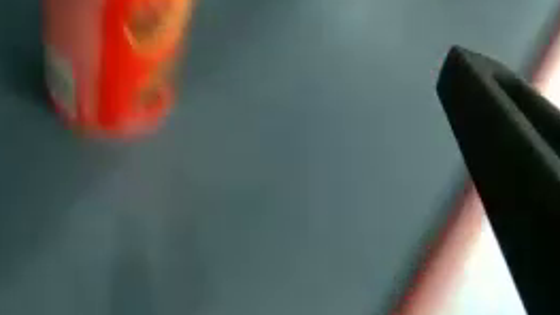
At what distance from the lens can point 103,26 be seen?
0.276 m

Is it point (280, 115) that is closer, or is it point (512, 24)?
point (280, 115)

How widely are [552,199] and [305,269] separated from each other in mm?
226

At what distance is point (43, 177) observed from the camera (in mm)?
320

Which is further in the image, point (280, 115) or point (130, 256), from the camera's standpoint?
point (280, 115)

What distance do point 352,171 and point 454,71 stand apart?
0.752ft

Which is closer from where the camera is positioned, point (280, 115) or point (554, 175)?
point (554, 175)

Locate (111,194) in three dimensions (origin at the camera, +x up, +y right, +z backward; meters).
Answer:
(-0.018, -0.080, -0.324)

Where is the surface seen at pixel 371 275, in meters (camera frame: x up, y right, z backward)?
(-0.052, 0.038, -0.333)

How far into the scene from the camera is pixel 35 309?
28.8 centimetres

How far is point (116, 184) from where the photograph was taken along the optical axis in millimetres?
327

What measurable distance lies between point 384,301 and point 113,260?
0.393 ft

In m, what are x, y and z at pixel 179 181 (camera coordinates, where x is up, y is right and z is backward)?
(-0.012, -0.049, -0.336)

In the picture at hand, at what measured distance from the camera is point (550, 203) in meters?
0.108

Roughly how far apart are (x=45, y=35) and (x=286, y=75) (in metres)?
0.138

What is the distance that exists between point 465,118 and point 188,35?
0.276m

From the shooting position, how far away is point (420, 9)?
0.435 meters

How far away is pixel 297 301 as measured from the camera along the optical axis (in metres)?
0.318

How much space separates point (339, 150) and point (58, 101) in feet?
0.469

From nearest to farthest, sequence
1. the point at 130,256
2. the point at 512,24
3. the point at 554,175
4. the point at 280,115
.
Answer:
the point at 554,175 < the point at 130,256 < the point at 280,115 < the point at 512,24

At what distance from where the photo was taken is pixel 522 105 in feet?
0.399

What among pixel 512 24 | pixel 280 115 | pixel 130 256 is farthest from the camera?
pixel 512 24

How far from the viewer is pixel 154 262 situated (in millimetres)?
312
